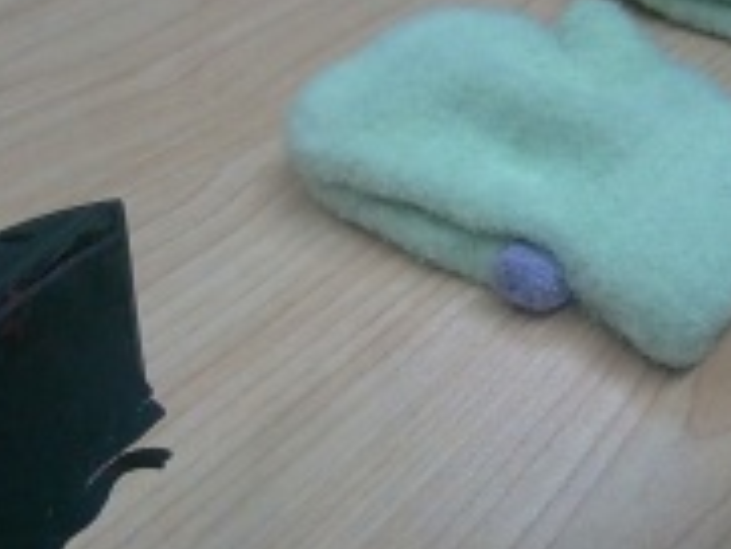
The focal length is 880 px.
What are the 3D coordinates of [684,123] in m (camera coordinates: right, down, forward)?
(0.066, -0.031, 0.174)

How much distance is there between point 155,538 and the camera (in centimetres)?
15.1

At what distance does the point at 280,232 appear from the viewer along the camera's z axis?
0.203 metres

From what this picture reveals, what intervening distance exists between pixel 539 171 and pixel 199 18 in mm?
158

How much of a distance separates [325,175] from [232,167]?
0.041 m

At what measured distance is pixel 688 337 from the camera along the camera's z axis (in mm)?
147

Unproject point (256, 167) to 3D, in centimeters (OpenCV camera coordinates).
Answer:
(-2.6, -2.7, 22.3)

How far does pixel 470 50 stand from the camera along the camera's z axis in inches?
7.69

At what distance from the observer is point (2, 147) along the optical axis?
9.73 inches

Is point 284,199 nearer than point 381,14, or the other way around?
point 284,199

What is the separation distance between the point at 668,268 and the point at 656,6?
12.7cm

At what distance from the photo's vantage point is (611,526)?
137 millimetres

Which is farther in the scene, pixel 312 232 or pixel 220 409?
pixel 312 232

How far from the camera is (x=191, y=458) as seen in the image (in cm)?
16.2

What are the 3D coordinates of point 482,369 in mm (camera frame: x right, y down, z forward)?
(22, 18, 164)

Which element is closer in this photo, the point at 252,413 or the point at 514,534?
the point at 514,534

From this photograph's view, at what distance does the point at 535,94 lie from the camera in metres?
0.183

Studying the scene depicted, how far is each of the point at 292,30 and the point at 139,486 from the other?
0.523 feet

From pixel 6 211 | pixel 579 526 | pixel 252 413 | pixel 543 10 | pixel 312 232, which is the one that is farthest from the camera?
pixel 543 10

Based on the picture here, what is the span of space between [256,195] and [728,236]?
111 mm

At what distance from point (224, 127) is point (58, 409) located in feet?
0.542

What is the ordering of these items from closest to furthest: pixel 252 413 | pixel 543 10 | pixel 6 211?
pixel 252 413
pixel 6 211
pixel 543 10

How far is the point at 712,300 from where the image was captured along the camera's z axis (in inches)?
5.71
